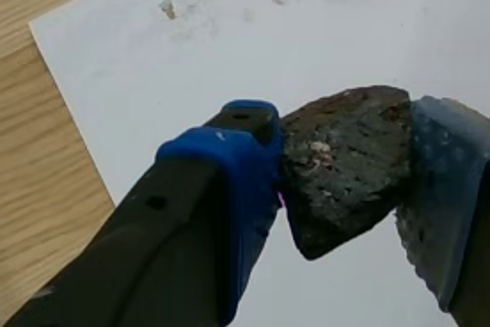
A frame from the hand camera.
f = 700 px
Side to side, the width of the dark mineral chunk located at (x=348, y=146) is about 0.02 metres.
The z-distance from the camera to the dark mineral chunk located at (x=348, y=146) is 0.13 metres.
